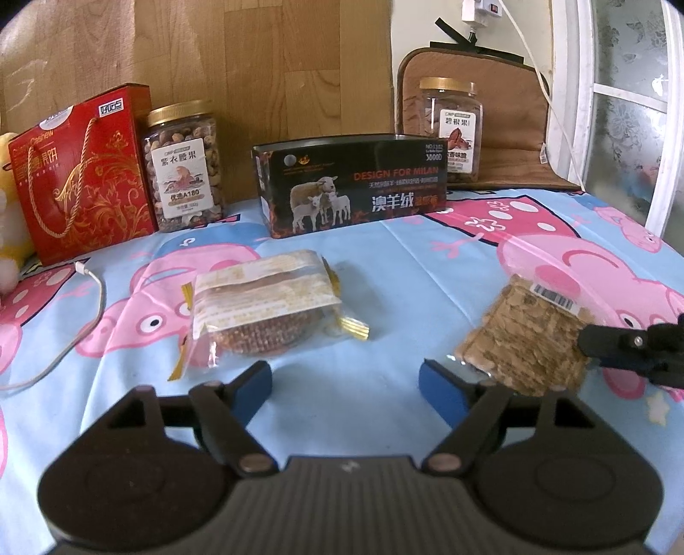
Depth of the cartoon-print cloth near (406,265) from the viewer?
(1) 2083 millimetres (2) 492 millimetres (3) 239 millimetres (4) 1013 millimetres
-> (3) 239 millimetres
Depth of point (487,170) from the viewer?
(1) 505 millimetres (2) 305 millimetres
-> (1) 505 millimetres
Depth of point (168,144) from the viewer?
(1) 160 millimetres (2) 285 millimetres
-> (2) 285 millimetres
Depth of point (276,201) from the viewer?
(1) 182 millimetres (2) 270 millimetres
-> (2) 270 millimetres
